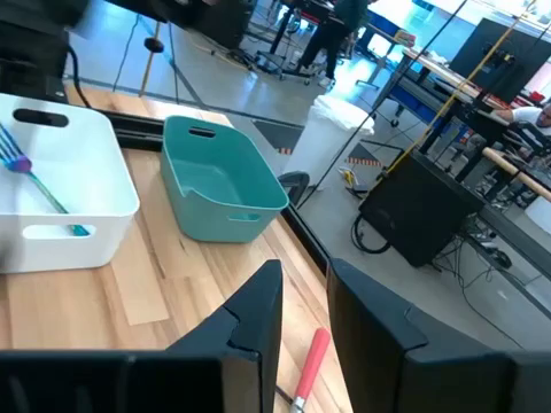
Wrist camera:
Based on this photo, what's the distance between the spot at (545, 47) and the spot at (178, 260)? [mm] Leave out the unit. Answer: 2859
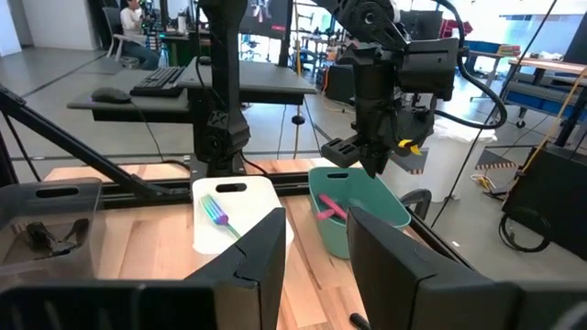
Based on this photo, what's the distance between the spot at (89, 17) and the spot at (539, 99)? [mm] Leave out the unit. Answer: 6962
